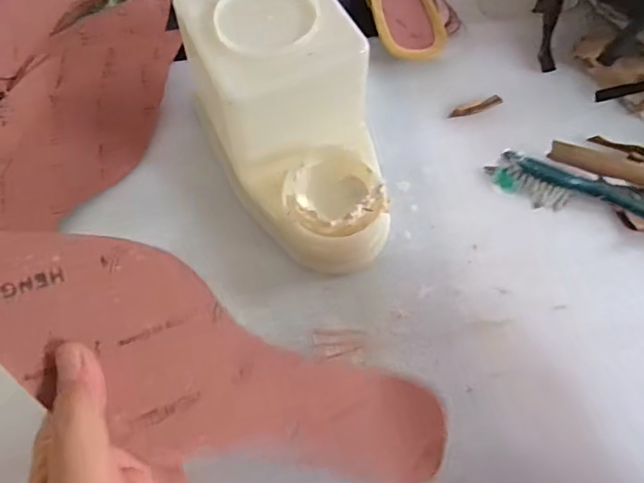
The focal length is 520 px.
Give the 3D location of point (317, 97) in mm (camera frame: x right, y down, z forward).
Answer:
(-3, -91, 321)

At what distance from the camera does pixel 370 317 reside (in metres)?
0.36

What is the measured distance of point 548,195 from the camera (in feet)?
0.75

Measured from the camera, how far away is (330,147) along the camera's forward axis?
0.34 metres

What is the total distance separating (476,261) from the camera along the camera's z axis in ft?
1.23

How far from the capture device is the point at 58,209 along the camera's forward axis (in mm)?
380

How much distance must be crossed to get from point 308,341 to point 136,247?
148mm

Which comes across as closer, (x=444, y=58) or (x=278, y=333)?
(x=278, y=333)

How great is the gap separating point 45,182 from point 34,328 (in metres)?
0.21

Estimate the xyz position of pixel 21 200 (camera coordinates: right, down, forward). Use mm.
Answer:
(-231, -31, 379)

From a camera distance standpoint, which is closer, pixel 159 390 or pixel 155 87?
pixel 159 390

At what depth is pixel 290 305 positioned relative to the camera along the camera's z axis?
359 millimetres

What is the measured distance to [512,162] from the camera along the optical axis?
22.8 cm

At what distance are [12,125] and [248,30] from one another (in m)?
0.22

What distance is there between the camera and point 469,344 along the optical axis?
351 mm

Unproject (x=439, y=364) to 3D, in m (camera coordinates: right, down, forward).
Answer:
(0.071, 0.075, 0.346)

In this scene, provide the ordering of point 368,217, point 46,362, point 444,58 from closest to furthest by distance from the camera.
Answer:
point 46,362, point 368,217, point 444,58

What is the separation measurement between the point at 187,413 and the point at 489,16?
1.392 ft

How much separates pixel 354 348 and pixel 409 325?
40 millimetres

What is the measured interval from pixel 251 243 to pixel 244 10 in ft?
0.52

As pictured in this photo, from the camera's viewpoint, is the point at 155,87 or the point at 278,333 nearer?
the point at 278,333

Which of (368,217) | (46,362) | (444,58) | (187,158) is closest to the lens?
(46,362)

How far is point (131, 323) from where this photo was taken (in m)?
0.24
